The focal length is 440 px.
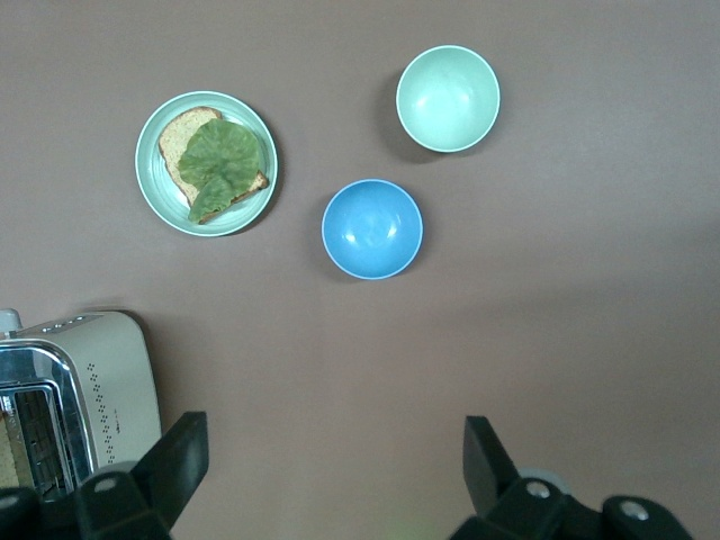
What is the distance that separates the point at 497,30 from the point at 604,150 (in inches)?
8.98

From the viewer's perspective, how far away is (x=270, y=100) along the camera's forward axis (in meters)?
0.617

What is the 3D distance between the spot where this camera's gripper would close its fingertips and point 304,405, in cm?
53.5

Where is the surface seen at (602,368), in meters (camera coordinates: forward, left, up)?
(0.665, -0.367, -0.144)

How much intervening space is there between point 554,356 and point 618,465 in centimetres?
21.2

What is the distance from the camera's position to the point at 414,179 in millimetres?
632

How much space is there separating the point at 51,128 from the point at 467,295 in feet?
2.131

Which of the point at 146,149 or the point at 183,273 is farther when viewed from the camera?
the point at 183,273

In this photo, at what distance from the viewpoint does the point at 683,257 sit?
25.33 inches

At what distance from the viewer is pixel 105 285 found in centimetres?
64.9

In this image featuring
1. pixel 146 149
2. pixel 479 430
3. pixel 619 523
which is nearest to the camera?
pixel 619 523

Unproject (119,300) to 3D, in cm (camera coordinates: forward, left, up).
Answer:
(65.2, 36.7, -3.9)

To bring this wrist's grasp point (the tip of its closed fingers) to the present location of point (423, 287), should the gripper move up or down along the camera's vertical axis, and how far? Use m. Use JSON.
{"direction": "up", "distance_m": 0.044}

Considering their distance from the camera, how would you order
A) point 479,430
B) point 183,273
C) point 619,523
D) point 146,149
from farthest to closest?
1. point 183,273
2. point 146,149
3. point 479,430
4. point 619,523

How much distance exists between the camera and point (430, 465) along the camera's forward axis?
0.686m

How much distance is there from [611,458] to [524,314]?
0.276 m

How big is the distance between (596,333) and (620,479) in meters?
0.245

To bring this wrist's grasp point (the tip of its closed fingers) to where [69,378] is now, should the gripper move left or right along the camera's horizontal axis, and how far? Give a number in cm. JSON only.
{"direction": "left", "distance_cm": 31.9}

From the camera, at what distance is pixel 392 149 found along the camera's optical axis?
0.626m

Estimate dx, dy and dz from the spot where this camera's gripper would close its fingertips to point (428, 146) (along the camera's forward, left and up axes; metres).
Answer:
(0.414, -0.096, 0.232)

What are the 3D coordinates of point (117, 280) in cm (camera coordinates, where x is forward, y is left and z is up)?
(64.8, 36.8, -0.9)

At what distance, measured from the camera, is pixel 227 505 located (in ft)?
2.284

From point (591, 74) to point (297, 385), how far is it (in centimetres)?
62.3

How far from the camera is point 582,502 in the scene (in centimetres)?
69.3

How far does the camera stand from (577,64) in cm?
61.0

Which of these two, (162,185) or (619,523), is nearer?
(619,523)

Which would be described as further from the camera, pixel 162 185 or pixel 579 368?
pixel 579 368
